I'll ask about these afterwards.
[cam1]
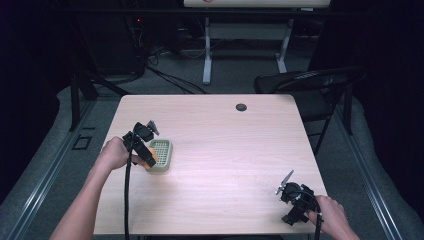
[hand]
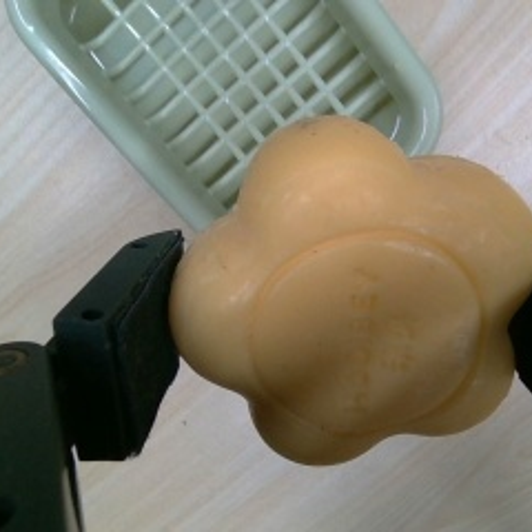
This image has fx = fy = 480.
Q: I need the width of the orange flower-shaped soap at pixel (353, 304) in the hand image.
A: 6.2 centimeters.
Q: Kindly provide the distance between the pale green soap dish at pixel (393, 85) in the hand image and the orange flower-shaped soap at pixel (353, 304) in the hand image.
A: 10.8 centimeters.
